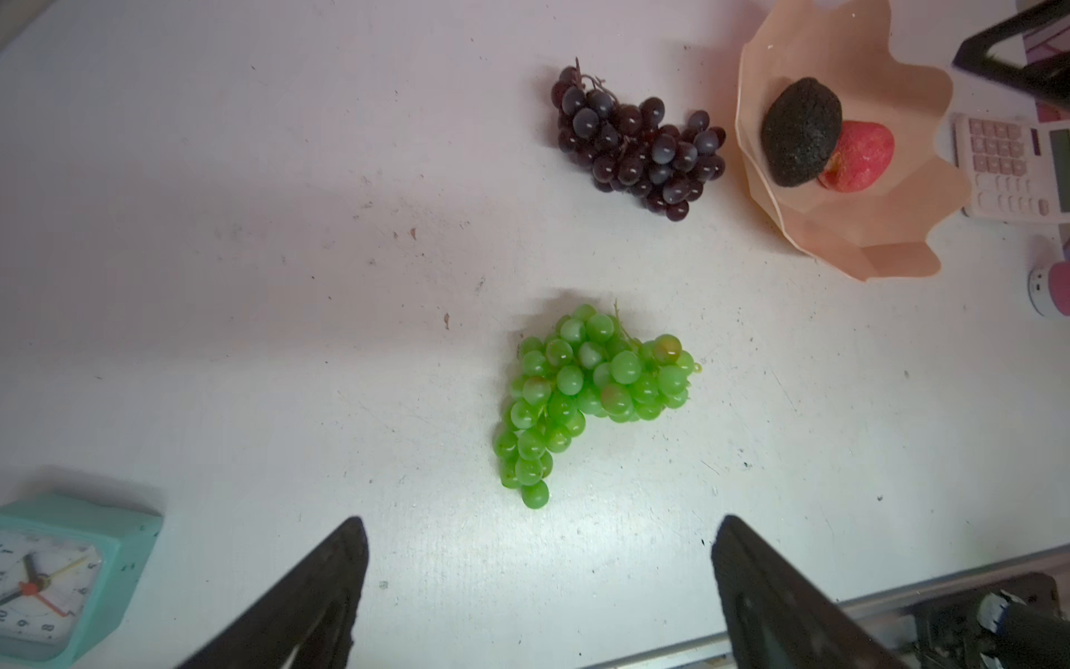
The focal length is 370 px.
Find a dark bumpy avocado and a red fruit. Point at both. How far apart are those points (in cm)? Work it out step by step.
Dark bumpy avocado: at (804, 119), depth: about 32.9 cm
Red fruit: at (860, 161), depth: about 33.9 cm
Offset in the image plane: about 6.6 cm
Depth offset = 33.9 - 32.9 = 1.0 cm
Straight-line distance = sqrt(offset in the image plane^2 + depth offset^2) = sqrt(6.6^2 + 1.0^2) = 6.7 cm
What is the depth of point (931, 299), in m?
0.408
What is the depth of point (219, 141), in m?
0.244
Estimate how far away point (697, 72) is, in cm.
35.6
